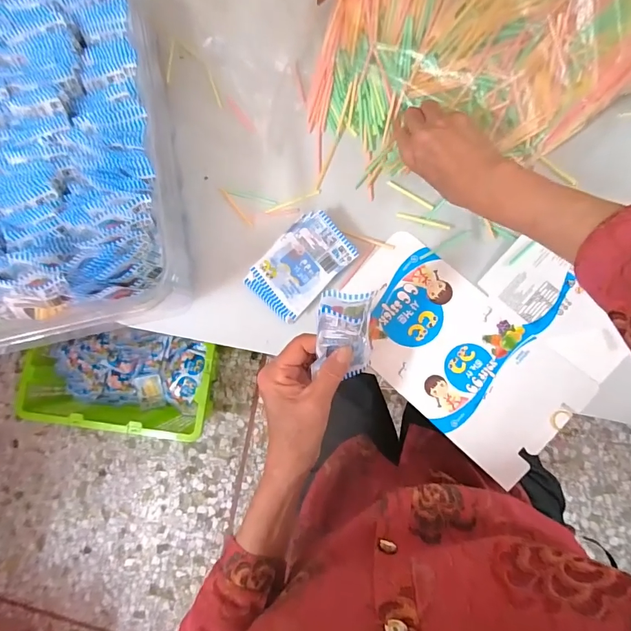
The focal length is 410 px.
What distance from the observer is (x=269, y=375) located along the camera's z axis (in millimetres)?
341

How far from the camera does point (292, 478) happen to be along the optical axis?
33.7 centimetres

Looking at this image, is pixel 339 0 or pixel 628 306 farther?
pixel 339 0

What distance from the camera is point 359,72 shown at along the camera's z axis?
463 millimetres

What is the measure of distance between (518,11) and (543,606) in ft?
1.652

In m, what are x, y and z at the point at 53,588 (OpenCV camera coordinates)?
(-0.676, 0.704, 1.051)

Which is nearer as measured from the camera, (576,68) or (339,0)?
(576,68)

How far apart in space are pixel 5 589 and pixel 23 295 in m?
1.123

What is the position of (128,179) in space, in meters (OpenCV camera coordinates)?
(-0.182, -0.132, 0.395)

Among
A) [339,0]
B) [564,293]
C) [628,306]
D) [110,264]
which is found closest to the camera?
[628,306]

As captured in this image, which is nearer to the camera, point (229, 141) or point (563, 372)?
point (563, 372)

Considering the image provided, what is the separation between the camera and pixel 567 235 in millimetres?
314

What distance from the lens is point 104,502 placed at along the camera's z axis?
1070 mm

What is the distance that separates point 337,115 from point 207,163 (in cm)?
16.4

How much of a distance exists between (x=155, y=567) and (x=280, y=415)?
0.976m

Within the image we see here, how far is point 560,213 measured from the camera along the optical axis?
315 mm

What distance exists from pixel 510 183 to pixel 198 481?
40.24 inches

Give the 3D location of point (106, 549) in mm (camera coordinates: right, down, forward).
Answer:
(-541, 607, 1055)

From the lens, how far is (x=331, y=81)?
0.477 m

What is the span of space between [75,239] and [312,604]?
1.293 ft

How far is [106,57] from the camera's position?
0.443 m

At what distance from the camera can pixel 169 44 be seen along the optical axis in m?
0.517

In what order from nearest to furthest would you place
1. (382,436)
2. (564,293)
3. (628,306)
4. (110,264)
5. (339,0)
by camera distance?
(628,306) < (110,264) < (564,293) < (339,0) < (382,436)
